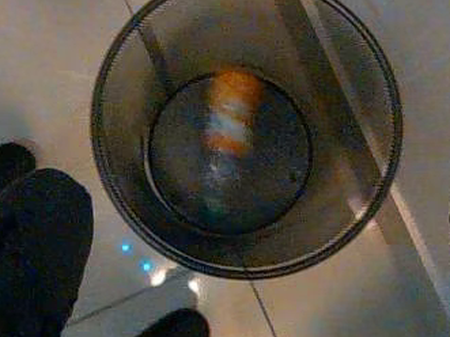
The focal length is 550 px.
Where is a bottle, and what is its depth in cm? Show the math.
Position in the image: (235, 90)
Endpoints: (209, 218), (240, 69)
Apparent size = √((240 - 209)² + (218 - 69)²) = 152 px
True size ≈ 18.1 cm
Depth = focal length × true size / apparent size = 550 × 18.1 / 152 = 65.5 cm
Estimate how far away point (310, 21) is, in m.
0.568
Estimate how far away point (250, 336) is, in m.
0.634
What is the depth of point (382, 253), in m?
0.650
